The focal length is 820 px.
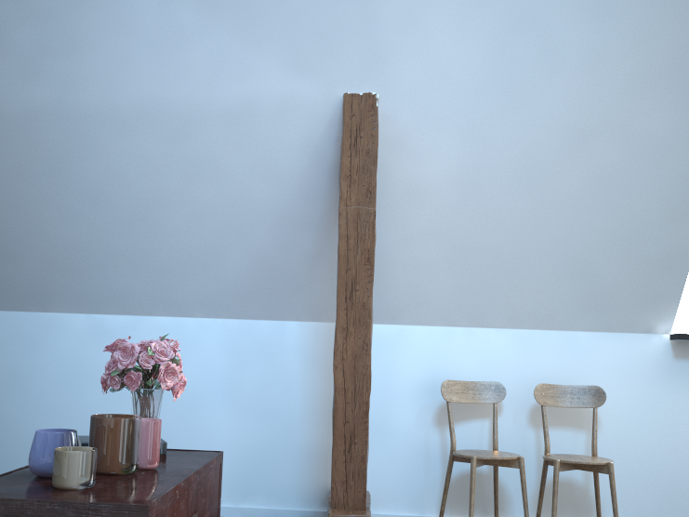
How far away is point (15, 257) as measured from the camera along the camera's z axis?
3920 millimetres

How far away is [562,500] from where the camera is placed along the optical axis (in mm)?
3974

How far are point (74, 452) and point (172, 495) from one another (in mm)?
234

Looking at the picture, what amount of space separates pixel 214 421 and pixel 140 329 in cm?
59

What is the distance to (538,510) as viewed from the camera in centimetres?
385

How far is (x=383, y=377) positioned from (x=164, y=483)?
7.42 feet

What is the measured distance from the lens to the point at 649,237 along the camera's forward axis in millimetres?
3753

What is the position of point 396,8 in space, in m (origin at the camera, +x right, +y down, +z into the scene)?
(0.20, -0.97, 3.20)

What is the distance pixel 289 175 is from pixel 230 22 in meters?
0.72

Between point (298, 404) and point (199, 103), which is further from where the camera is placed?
point (298, 404)

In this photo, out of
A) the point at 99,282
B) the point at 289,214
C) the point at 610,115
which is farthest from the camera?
the point at 99,282

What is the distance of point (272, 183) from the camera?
3653mm

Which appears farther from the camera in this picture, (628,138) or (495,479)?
(495,479)

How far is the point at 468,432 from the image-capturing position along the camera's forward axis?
402cm

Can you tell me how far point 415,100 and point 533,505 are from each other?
6.55 ft

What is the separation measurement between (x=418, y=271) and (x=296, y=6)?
1368 mm

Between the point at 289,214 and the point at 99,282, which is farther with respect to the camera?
the point at 99,282

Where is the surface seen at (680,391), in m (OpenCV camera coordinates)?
(1.60, 0.63, 4.03)

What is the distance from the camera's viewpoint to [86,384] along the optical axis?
4062 millimetres

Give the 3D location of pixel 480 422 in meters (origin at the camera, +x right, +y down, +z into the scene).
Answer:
(0.65, 0.79, 4.02)

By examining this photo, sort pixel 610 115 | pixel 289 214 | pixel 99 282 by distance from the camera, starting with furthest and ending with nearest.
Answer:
pixel 99 282 → pixel 289 214 → pixel 610 115

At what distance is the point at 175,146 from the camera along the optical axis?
356 centimetres

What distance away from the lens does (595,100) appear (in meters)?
3.40
